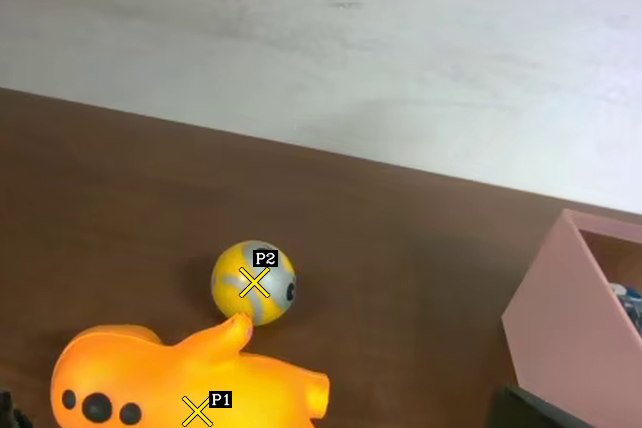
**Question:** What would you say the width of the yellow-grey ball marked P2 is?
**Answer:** roughly 5.4 cm

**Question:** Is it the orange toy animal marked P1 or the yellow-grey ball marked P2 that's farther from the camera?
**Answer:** the yellow-grey ball

